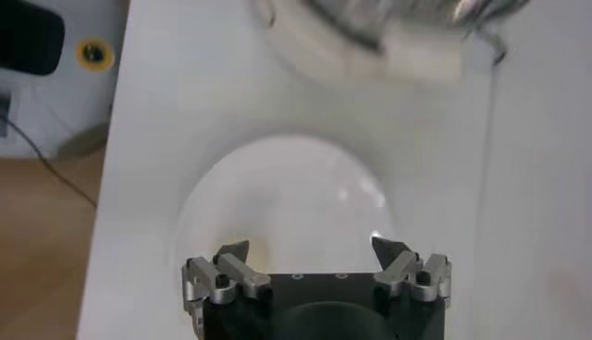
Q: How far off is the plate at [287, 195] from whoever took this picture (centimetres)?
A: roughly 42.6 centimetres
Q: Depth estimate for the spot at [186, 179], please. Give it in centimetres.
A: roughly 39.3 centimetres
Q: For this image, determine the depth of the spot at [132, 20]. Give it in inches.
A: roughly 14.9 inches
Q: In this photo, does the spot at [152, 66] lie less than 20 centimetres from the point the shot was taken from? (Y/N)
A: N
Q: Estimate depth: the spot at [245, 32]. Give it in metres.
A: roughly 0.418 metres
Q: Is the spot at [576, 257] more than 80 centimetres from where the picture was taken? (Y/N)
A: N
